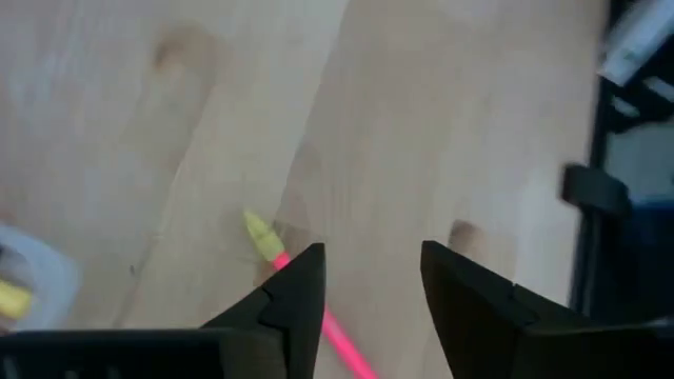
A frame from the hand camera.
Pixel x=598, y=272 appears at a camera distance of 19.6cm.
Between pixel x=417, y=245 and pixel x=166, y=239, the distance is 11.0cm.
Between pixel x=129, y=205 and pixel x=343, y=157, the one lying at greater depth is pixel x=343, y=157.
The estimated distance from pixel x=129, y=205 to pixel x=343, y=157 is 9.1cm.
